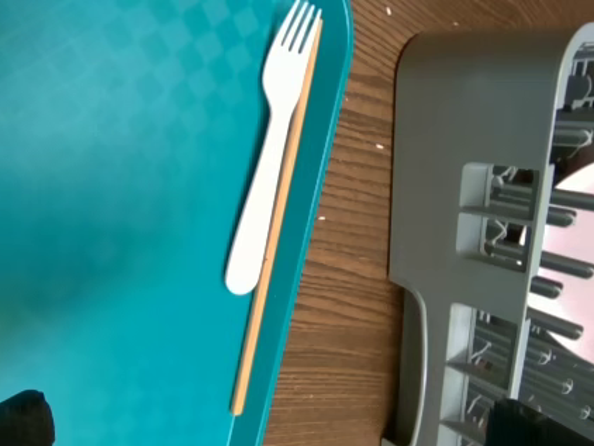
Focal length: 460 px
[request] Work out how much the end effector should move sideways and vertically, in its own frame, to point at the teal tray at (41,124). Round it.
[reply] To center the teal tray at (41,124) on the tool axis, the gripper moves 0.10 m to the left and 0.04 m up.
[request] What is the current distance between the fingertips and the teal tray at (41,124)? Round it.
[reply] The fingertips are 0.16 m from the teal tray at (41,124).
